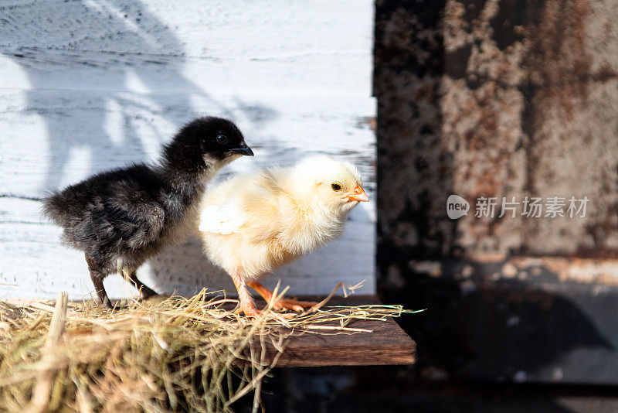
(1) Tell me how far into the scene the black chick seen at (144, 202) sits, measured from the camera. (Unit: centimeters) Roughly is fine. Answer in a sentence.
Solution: The black chick seen at (144, 202) appears at a camera distance of 25 centimeters.
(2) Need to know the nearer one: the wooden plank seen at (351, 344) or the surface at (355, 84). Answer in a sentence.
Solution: Of the wooden plank seen at (351, 344) and the surface at (355, 84), the one in front from the camera's view is the wooden plank seen at (351, 344).
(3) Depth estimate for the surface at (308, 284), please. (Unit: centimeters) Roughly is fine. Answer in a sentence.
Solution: The surface at (308, 284) sits 31 centimeters from the camera.
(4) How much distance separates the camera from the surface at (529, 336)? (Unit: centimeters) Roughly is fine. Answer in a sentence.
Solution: The distance between the lens and the surface at (529, 336) is 36 centimeters.
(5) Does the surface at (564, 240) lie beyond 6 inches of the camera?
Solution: yes
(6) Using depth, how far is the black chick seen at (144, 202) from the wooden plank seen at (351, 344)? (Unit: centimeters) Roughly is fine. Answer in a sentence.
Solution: Taking depth into account, the black chick seen at (144, 202) and the wooden plank seen at (351, 344) are 12 centimeters apart.
